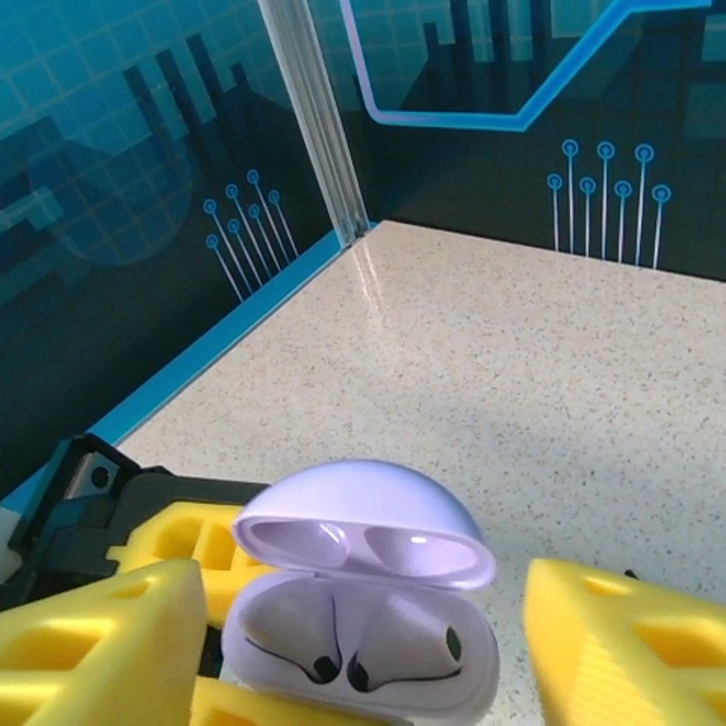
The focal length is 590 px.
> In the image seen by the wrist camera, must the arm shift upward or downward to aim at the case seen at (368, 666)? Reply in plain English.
In the wrist camera frame, the gripper points at the case seen at (368, 666) by going down.
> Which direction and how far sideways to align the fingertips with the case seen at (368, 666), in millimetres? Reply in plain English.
With respect to the gripper tips, the lateral displacement of the case seen at (368, 666) is 1 mm right.
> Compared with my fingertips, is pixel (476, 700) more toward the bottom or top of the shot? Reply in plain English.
Pixel (476, 700) is nearer the bottom of the shot than the fingertips.
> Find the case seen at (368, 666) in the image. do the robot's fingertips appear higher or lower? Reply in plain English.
In the image, the robot's fingertips appear higher than the case seen at (368, 666).
